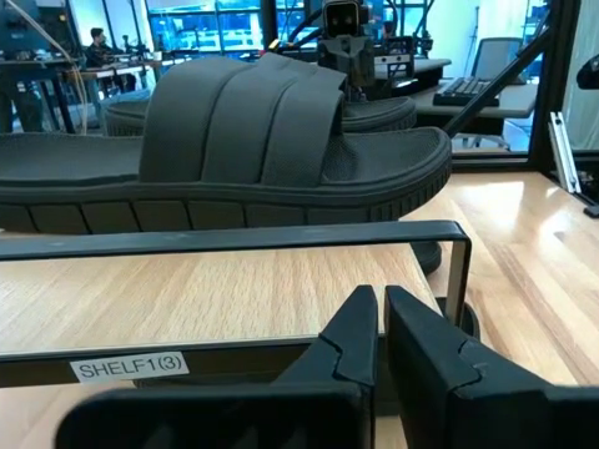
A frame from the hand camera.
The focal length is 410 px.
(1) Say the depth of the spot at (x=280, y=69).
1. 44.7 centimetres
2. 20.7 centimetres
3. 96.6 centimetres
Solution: 2. 20.7 centimetres
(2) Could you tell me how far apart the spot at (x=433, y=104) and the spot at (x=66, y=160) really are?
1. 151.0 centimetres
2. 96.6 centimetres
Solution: 2. 96.6 centimetres
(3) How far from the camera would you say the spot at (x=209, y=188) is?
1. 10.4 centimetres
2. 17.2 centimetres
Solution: 2. 17.2 centimetres
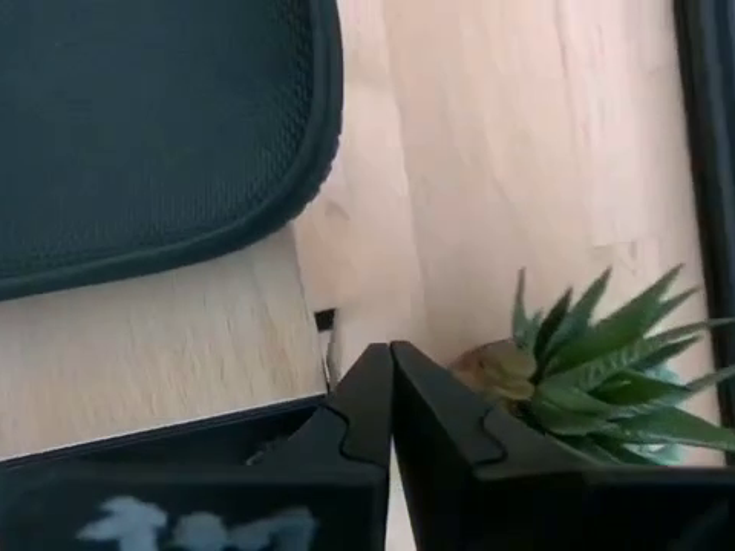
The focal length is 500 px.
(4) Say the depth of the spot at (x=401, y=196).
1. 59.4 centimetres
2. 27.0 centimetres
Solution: 2. 27.0 centimetres
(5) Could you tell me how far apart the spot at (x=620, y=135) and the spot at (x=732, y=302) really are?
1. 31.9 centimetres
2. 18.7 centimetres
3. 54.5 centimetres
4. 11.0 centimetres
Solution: 4. 11.0 centimetres
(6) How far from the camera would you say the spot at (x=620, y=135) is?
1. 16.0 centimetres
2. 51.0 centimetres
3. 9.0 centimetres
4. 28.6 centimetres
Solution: 4. 28.6 centimetres
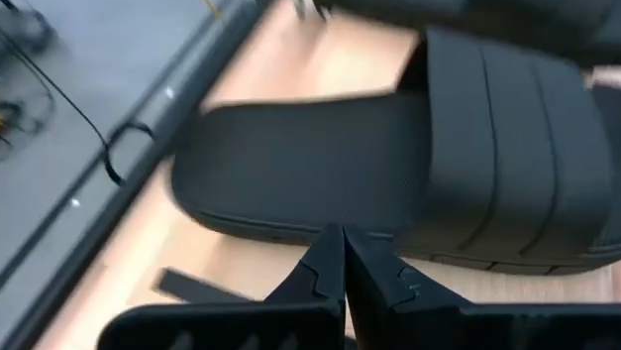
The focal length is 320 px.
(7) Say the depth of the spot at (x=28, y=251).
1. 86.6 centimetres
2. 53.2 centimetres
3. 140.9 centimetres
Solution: 3. 140.9 centimetres
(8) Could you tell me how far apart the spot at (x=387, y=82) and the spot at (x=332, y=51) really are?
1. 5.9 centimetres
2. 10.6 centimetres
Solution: 2. 10.6 centimetres
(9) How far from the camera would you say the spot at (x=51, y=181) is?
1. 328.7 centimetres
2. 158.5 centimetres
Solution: 2. 158.5 centimetres
